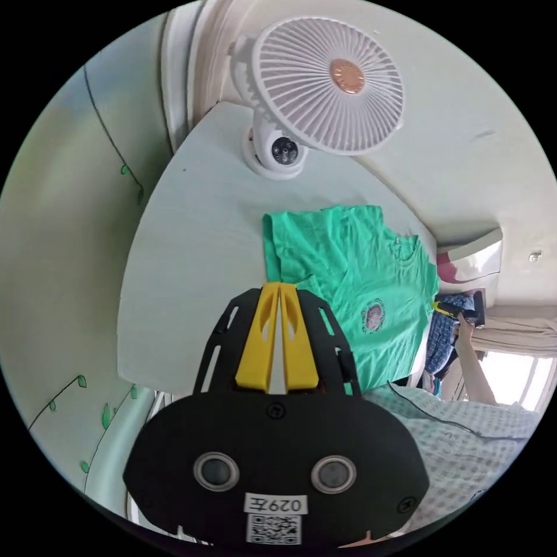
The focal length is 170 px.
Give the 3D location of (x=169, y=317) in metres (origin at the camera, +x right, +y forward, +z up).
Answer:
(-0.163, 0.212, -0.057)

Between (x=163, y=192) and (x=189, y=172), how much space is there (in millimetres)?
55

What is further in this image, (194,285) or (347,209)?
(347,209)

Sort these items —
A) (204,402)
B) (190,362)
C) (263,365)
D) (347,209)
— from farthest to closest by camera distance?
1. (347,209)
2. (190,362)
3. (263,365)
4. (204,402)

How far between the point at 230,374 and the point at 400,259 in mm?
513

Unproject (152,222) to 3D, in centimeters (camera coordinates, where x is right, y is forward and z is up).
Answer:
(-19.5, 20.7, 8.8)

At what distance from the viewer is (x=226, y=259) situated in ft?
0.802

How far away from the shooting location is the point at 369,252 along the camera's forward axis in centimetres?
34.5

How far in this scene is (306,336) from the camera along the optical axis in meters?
0.079

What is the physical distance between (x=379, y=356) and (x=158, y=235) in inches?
21.18

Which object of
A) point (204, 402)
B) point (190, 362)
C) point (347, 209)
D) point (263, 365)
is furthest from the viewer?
point (347, 209)

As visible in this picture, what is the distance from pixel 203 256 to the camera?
9.18 inches

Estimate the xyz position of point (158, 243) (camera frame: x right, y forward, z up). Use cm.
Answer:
(-18.1, 21.0, 5.3)

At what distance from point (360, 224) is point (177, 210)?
0.354 meters

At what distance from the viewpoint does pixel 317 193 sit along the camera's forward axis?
0.305m

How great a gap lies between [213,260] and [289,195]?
176mm

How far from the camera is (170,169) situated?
214 millimetres

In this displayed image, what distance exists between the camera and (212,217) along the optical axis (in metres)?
0.239

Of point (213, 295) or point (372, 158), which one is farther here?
point (372, 158)

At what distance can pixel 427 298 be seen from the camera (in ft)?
1.508

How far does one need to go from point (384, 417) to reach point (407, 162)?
0.511 metres

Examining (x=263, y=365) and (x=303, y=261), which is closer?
(x=263, y=365)

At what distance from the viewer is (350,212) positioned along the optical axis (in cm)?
31.6
